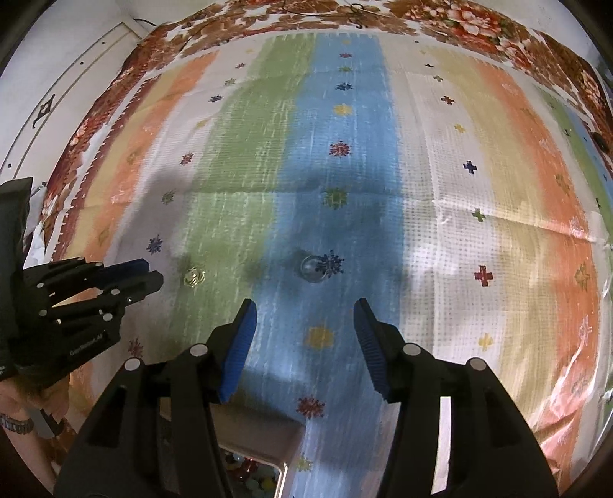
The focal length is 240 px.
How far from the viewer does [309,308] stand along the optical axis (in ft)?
0.59

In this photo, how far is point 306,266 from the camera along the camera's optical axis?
19.2 centimetres

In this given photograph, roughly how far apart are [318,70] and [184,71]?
338mm

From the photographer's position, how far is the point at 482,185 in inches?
7.36

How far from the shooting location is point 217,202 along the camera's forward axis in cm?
22.5

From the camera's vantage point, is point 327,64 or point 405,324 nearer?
point 405,324

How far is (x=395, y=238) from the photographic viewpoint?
186mm

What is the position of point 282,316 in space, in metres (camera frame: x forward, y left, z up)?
(0.182, 0.019, -0.054)

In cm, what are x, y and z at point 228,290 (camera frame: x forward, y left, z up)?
(19.7, 6.8, -3.7)

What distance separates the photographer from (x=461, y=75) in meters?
0.25

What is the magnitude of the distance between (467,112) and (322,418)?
0.38 meters

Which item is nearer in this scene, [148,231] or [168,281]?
[168,281]

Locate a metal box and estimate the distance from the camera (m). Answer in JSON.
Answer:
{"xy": [264, 440], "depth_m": 0.146}

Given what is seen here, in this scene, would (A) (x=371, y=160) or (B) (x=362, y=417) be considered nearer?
(B) (x=362, y=417)

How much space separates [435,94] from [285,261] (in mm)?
296

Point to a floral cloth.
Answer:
(440, 23)

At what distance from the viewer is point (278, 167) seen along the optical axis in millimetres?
227

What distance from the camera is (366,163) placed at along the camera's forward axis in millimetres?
212

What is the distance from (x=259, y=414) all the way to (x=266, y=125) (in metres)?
0.30
